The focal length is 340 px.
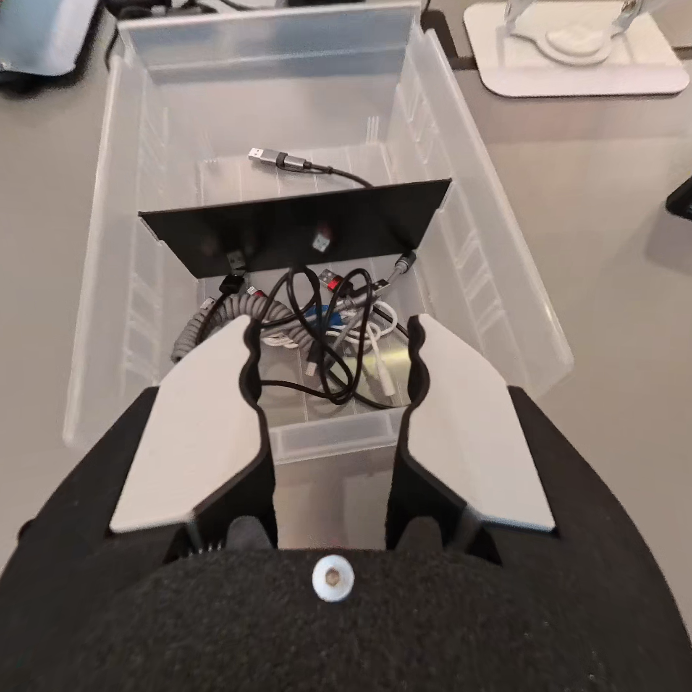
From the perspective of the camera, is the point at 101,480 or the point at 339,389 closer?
the point at 101,480

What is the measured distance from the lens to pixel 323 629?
44 mm

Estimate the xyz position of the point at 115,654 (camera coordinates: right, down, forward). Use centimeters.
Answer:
(-2.9, 3.8, 4.2)

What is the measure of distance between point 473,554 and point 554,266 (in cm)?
28.9

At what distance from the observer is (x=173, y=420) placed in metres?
0.079

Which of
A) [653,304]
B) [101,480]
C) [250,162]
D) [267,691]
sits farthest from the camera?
[250,162]

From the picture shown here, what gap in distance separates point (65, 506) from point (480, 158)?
8.99 inches

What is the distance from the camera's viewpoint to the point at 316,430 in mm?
188

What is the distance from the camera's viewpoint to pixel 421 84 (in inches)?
9.75

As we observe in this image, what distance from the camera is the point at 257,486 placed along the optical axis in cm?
7.1

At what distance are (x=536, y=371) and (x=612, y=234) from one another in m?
0.224

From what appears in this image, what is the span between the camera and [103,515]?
0.060 metres

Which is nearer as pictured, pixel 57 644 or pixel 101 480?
pixel 57 644

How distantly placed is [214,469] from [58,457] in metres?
0.232

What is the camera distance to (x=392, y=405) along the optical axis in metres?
0.241

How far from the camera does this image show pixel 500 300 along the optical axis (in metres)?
0.187

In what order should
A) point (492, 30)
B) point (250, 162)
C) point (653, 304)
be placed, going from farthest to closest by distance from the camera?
point (492, 30)
point (250, 162)
point (653, 304)

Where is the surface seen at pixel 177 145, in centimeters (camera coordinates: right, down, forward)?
(-14.0, -16.6, 27.6)

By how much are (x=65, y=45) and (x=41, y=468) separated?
0.431 m

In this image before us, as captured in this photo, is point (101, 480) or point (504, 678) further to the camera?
point (101, 480)

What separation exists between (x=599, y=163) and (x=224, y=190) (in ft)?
1.175

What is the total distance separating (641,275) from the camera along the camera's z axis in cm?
28.7

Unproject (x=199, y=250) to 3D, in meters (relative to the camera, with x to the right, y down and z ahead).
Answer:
(-0.105, -0.068, 0.239)
